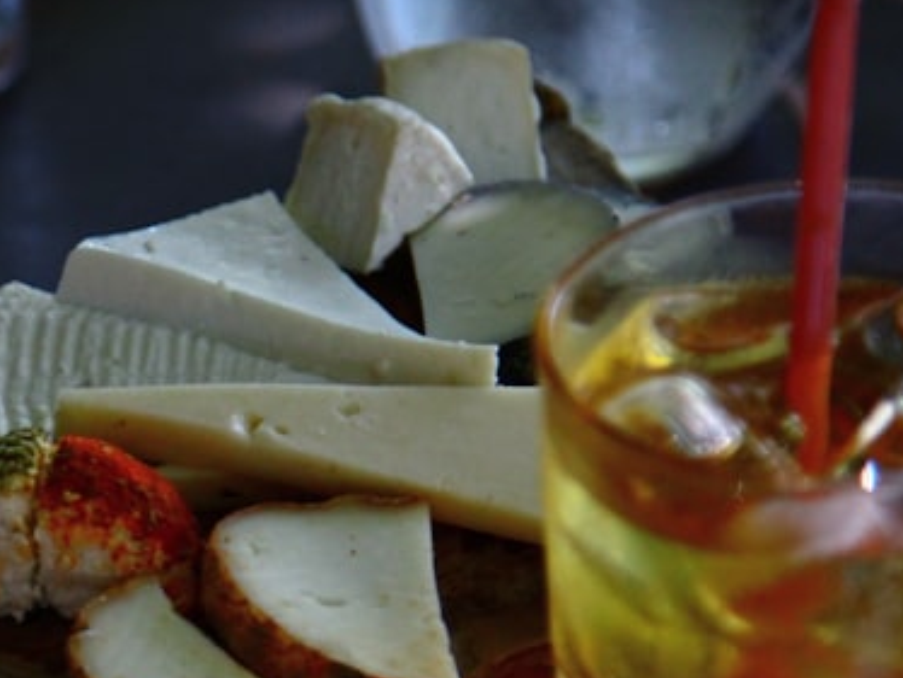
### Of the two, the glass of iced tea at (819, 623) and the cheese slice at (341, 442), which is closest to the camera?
The glass of iced tea is in front.

